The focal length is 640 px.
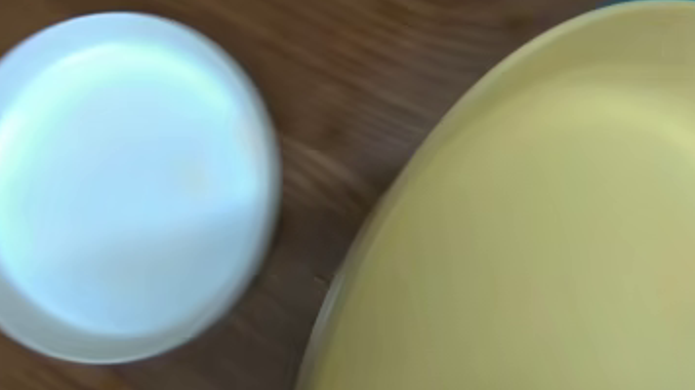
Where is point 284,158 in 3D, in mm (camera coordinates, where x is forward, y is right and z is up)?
(338, -34, 19)

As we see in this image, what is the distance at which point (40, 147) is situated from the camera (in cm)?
34.3

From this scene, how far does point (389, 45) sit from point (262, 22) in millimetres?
70

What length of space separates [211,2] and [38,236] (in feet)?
0.530

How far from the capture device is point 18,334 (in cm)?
32.1

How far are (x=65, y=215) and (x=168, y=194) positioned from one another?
6.1cm

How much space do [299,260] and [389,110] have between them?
0.298 feet

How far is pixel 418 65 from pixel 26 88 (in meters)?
0.216

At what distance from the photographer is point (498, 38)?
34.0cm

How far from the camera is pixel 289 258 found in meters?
0.329

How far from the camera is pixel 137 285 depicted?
327mm

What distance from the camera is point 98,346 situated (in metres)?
0.322

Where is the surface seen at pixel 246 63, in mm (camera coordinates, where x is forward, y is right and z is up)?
(348, -55, 71)

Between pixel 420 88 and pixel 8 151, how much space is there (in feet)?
0.756

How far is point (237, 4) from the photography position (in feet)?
1.160

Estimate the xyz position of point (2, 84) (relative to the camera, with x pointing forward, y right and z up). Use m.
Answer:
(0.343, -0.193, 0.062)

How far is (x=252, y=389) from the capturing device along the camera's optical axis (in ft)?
1.050

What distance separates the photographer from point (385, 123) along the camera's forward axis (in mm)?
337
